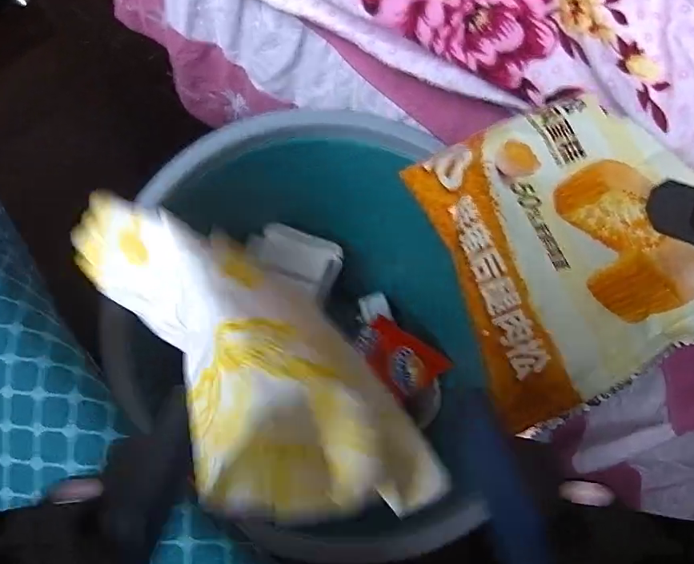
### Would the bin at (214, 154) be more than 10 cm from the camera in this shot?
yes

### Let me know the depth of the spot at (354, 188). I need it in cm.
31.9

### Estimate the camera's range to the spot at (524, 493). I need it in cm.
8.3

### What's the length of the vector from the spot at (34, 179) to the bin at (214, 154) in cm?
71.5

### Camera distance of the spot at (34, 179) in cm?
74.9

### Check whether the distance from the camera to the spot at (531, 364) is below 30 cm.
yes

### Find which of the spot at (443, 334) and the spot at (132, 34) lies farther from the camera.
spot at (132, 34)

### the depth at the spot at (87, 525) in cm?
6.9

